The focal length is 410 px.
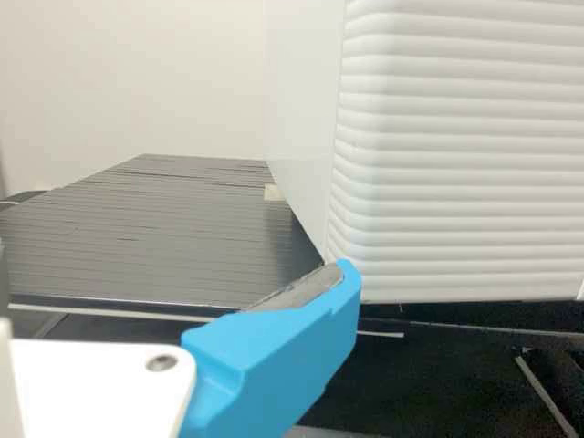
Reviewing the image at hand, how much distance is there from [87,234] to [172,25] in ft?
2.19

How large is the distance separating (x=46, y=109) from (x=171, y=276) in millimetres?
914

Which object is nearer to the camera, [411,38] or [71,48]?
[411,38]

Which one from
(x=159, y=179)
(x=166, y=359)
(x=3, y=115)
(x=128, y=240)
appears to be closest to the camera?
(x=166, y=359)

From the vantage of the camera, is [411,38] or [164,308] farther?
[164,308]

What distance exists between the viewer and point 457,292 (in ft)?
0.70

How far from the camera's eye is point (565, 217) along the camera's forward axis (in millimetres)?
207

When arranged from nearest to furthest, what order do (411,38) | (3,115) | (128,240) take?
(411,38) < (128,240) < (3,115)

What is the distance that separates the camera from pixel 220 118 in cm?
96.9

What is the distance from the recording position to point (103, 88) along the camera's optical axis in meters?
0.98

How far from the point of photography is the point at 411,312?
28.8 cm

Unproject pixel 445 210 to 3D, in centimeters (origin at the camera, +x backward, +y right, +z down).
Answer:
(-19.5, 7.3, -0.4)

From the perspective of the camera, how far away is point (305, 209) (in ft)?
0.99

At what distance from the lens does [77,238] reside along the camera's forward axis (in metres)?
0.40

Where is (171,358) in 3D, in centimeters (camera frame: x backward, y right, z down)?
(-7.0, -2.0, 2.4)

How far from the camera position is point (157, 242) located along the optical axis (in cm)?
40.3

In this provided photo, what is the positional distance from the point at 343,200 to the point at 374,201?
18 mm

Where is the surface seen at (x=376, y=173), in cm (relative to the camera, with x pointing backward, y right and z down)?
(-18.4, 3.8, -2.0)

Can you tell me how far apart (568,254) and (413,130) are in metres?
0.11

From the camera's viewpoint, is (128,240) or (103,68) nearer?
(128,240)

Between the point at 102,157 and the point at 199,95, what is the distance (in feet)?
0.99

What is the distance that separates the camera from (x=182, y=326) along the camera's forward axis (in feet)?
0.94

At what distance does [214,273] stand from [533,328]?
23.4 cm
